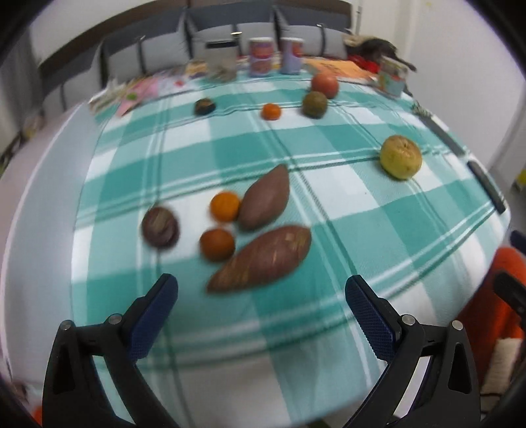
Moving the sweet potato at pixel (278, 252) only sideways to close the gap with the dark round fruit at pixel (159, 226), does it go left or right?
[A] left
[B] right
Answer:
A
Which side of the yellow fruit at pixel (400, 156) would I tap, right or left as seen in the image, to move it farther from the sweet potato?
[A] left
[B] right
Answer:
A
If the dark round fruit at pixel (159, 226) slid steadily rightward across the picture while the yellow fruit at pixel (400, 156) stayed put, would their side-to-side gap shrink at first?
[A] yes
[B] no
Answer:
A
To make the sweet potato as far from the camera as the yellow fruit at pixel (400, 156), which way would the sweet potato need to move, away from the camera or toward the camera?
[A] away from the camera
[B] toward the camera
Answer:
A
